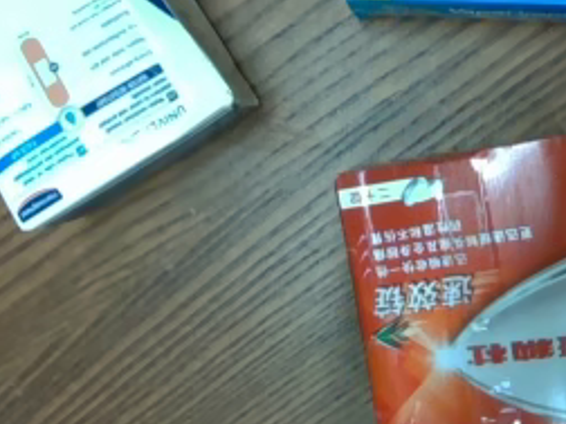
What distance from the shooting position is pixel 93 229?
26.8 cm

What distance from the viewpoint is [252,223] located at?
0.836 feet

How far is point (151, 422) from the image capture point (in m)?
0.268

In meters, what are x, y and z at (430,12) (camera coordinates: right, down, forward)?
(0.046, -0.063, 0.226)

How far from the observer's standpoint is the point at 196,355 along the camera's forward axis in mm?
263

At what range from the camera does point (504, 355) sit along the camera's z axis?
0.209 meters

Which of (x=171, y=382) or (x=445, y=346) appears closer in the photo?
(x=445, y=346)

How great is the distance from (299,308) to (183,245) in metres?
0.047

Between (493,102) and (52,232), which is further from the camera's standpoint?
(52,232)

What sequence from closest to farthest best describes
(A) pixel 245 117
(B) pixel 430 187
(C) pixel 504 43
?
(B) pixel 430 187 < (C) pixel 504 43 < (A) pixel 245 117

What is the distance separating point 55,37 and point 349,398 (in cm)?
15.1

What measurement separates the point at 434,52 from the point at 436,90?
0.012 m

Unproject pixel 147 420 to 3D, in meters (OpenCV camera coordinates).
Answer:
(-0.049, 0.076, 0.269)

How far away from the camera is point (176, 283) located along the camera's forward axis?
0.861 feet

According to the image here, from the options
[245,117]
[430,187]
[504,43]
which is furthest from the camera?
[245,117]

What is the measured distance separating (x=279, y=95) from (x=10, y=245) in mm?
116

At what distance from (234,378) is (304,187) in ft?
0.237

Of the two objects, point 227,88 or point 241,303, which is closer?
point 227,88

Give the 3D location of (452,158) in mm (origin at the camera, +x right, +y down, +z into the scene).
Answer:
(50, -16, 210)

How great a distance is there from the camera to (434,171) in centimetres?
21.0

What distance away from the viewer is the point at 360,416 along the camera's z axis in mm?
251

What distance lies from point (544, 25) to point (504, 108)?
0.029m

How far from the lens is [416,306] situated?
214 mm
